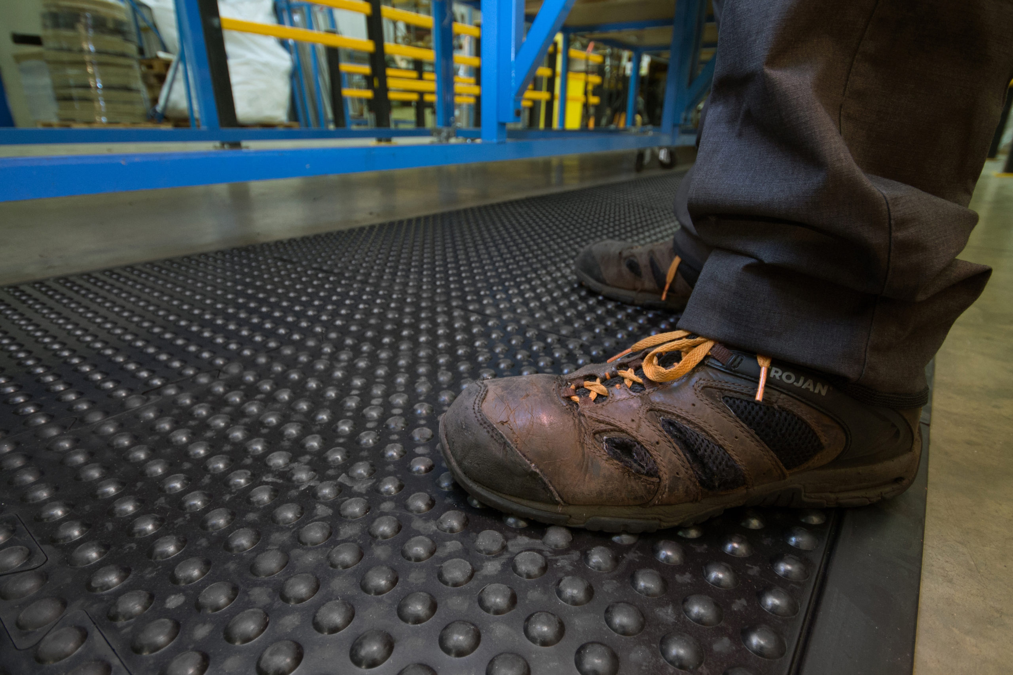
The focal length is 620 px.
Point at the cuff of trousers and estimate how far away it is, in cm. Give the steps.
Position in the image: (804, 324)
Opposite edges: (697, 285), (926, 362)
Size in pixels = sqrt((926 - 697)^2 + (362 - 285)^2) = 242 px
Physical size: about 14.1 cm
Distance from the camera = focal length * physical size / size in pixels = 620 * 14.1 / 242 = 36.1 cm
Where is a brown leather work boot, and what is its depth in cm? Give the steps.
Position in the image: (675, 440)
Opposite edges: (444, 440), (918, 436)
Size in pixels = sqrt((918 - 444)^2 + (440 - 436)^2) = 474 px
Physical size: about 28.6 cm
Distance from the camera = focal length * physical size / size in pixels = 620 * 28.6 / 474 = 37.4 cm
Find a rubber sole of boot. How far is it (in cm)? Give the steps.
Position in the image: (715, 505)
Opposite edges: (468, 493), (914, 477)
Size in pixels = sqrt((914 - 468)^2 + (493 - 477)^2) = 446 px
Physical size: about 27.6 cm
Distance from the camera = focal length * physical size / size in pixels = 620 * 27.6 / 446 = 38.4 cm
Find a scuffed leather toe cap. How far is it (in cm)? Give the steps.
Position in the image: (488, 450)
Opposite edges: (450, 407), (546, 503)
Size in pixels = sqrt((546 - 450)^2 + (503 - 407)^2) = 136 px
Physical size: about 8.2 cm
Distance from the camera = focal length * physical size / size in pixels = 620 * 8.2 / 136 = 37.4 cm
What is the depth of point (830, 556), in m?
0.363
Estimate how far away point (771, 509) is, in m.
0.399
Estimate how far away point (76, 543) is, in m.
0.355
